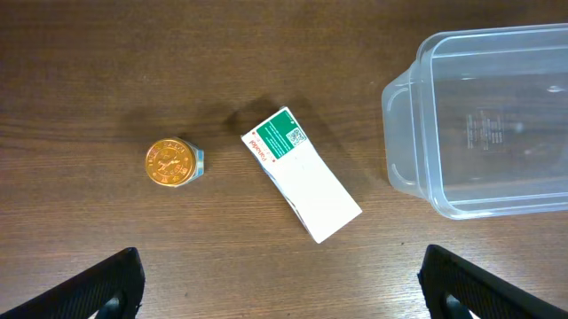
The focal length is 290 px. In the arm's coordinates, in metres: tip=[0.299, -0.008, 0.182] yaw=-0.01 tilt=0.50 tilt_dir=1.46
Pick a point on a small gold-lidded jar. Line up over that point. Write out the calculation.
Small gold-lidded jar: pixel (174, 158)
Spot straight below the gripper: (272, 200)
Gap right in the image ≈ -0.081 m
Gap up in the image ≈ 0.039 m
Image right, in the arm's axes = (cos(yaw), sin(yaw)) = (cos(-0.01), sin(-0.01)) = (1.000, -0.010)
Image up, in the arm's axes = (-sin(yaw), cos(yaw)) = (0.010, 1.000)
Move = gap right * image right + gap up * image up = -0.081 * (1.000, -0.010) + 0.039 * (0.010, 1.000) = (-0.081, 0.040) m
New position = tip + move = (0.299, -0.008) + (-0.081, 0.040) = (0.218, 0.032) m
Length of the move = sqrt((-0.081)^2 + 0.040^2) = 0.090 m
Lined up already (within 0.02 m)? 0.090 >= 0.02, so no
